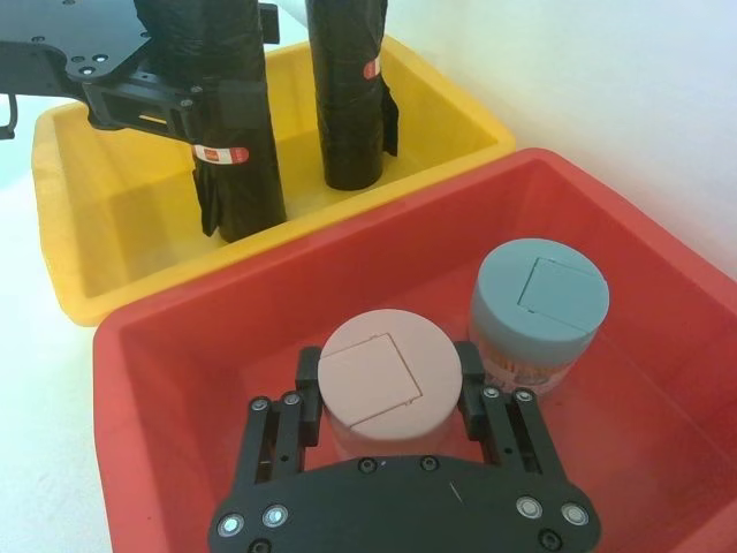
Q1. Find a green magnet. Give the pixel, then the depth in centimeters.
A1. I don't see a green magnet.

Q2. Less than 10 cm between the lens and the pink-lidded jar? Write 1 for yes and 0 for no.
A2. 0

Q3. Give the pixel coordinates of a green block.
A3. I can't answer that: there isn't a green block in the photo.

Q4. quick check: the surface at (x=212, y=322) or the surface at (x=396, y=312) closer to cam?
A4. The surface at (x=396, y=312).

